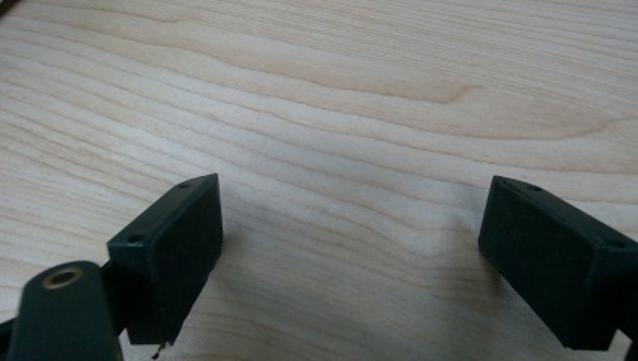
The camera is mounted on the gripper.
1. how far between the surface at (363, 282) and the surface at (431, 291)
2.1 cm.
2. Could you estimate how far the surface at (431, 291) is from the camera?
10.0 cm.
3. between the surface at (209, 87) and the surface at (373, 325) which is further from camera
The surface at (209, 87).
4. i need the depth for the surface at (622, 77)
13.4 cm.
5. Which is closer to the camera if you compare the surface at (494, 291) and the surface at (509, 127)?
The surface at (494, 291).
